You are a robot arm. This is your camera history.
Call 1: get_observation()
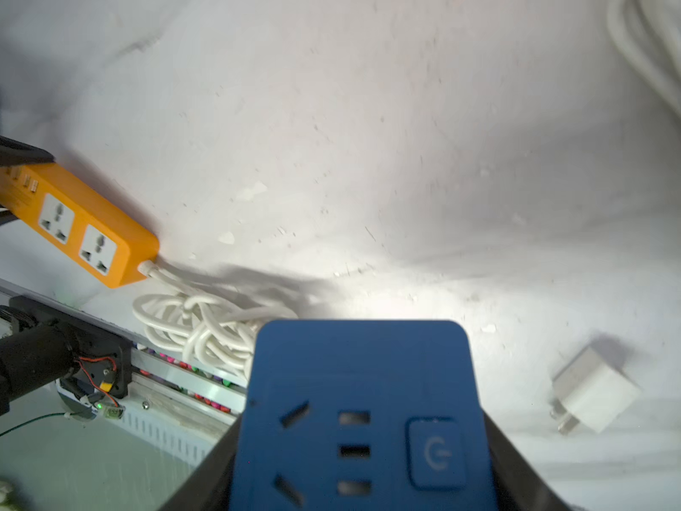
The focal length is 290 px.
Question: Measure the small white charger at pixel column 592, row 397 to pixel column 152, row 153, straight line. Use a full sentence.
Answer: The Euclidean distance from the small white charger at pixel column 592, row 397 to pixel column 152, row 153 measures 380 mm.

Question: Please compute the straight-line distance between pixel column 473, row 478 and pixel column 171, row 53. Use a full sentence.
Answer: distance from pixel column 473, row 478 to pixel column 171, row 53 is roughly 327 mm

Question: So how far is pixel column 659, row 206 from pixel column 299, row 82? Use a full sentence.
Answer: The distance from pixel column 659, row 206 to pixel column 299, row 82 is 239 mm.

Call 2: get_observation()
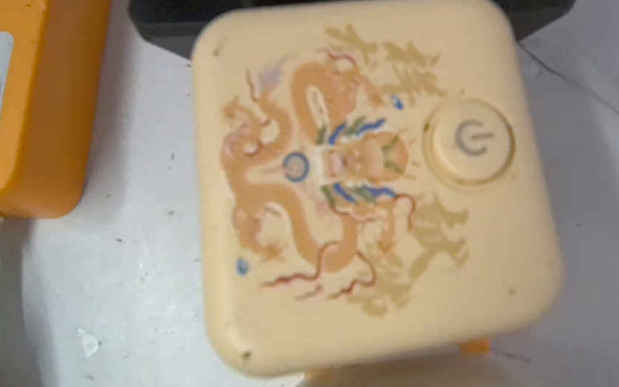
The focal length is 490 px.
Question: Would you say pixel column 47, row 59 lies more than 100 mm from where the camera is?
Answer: yep

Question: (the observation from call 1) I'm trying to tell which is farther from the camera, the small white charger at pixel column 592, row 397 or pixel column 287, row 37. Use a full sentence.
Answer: Given the small white charger at pixel column 592, row 397 and pixel column 287, row 37, the farther one from the lens is pixel column 287, row 37.

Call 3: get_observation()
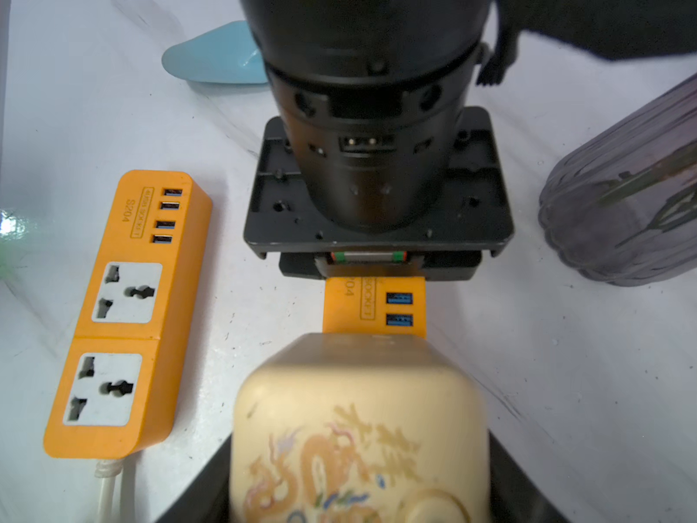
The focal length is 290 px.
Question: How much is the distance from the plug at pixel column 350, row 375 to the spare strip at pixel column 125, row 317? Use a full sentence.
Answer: Measured point to point, the plug at pixel column 350, row 375 and the spare strip at pixel column 125, row 317 are 169 mm apart.

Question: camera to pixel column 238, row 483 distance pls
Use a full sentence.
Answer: The range from the camera to pixel column 238, row 483 is 61 mm.

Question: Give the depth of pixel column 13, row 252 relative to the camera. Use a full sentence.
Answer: Pixel column 13, row 252 has a depth from the camera of 215 mm.

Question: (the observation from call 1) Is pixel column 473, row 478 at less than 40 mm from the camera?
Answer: nope

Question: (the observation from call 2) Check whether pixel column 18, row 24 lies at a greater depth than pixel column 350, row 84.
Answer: yep

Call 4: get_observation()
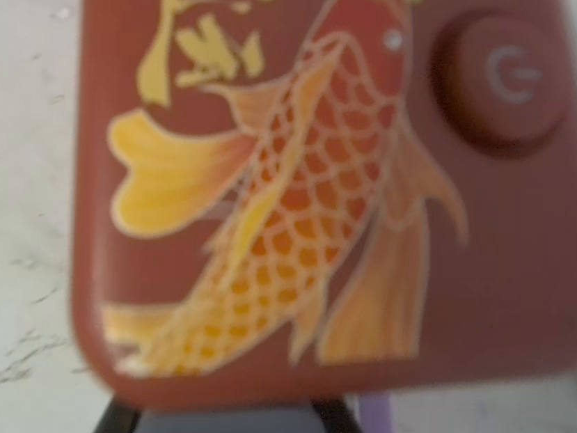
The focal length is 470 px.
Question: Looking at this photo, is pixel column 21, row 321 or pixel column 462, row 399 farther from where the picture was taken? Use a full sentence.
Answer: Ranking pixel column 21, row 321 and pixel column 462, row 399 by depth, the farther comes out as pixel column 462, row 399.

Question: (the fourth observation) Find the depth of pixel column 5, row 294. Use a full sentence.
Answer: Looking through the camera, pixel column 5, row 294 is about 119 mm away.

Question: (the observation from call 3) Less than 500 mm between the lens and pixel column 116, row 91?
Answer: yep

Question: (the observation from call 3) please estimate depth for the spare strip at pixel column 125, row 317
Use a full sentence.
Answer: The distance between the camera and the spare strip at pixel column 125, row 317 comes out to 172 mm.

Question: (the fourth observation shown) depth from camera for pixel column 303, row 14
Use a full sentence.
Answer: From the lens, pixel column 303, row 14 is about 56 mm away.

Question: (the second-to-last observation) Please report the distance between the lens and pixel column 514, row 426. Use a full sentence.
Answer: Pixel column 514, row 426 has a depth from the camera of 188 mm.

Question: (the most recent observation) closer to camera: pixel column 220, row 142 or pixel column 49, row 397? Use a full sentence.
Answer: Checking pixel column 220, row 142 against pixel column 49, row 397, the one with less depth is pixel column 220, row 142.

